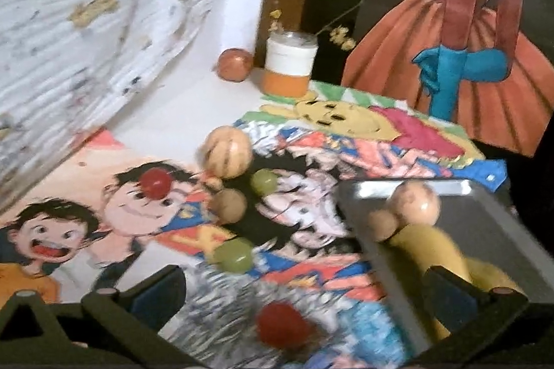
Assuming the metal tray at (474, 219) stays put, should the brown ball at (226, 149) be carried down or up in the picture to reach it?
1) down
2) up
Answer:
1)
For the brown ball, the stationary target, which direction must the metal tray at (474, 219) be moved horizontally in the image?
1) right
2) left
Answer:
2)
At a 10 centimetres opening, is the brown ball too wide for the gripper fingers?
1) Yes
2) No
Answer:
2)
